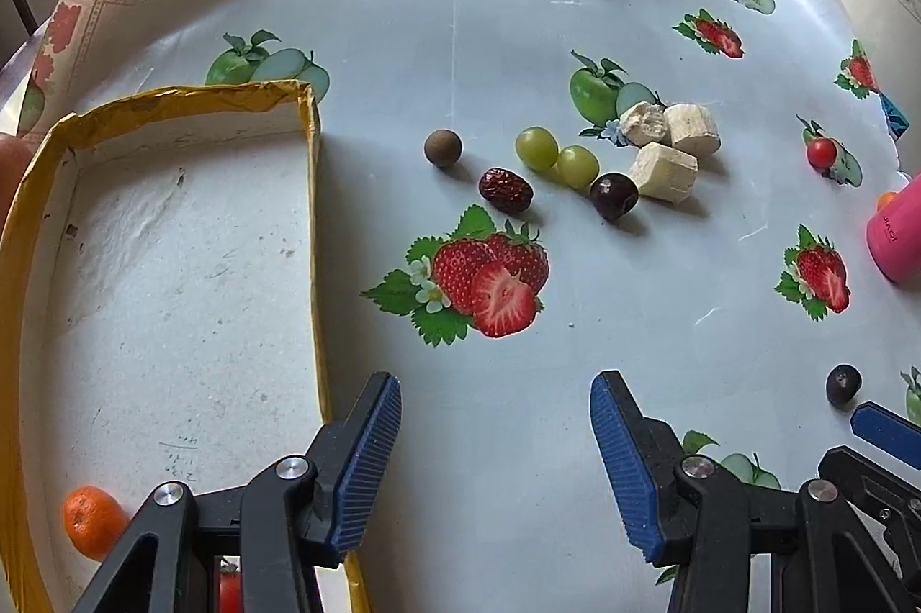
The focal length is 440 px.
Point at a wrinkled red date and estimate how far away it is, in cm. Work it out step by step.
Pixel: (506, 189)
Opposite edges: (482, 175), (529, 207)
Size in the image = √((529 − 482)² + (207 − 175)²) = 57 px
Actual size ≈ 3.1 cm
Distance = focal length × actual size ÷ size in the image = 440 × 3.1 ÷ 57 = 23.9 cm
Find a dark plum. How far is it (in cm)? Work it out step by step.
Pixel: (614, 196)
Opposite edges: (599, 176), (628, 212)
Size in the image = √((628 − 599)² + (212 − 176)²) = 46 px
Actual size ≈ 2.6 cm
Distance = focal length × actual size ÷ size in the image = 440 × 2.6 ÷ 46 = 24.9 cm
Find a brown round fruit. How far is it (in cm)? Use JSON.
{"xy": [441, 148], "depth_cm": 23.6}
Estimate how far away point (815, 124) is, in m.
0.358
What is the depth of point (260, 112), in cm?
22.0
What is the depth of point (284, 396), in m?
0.177
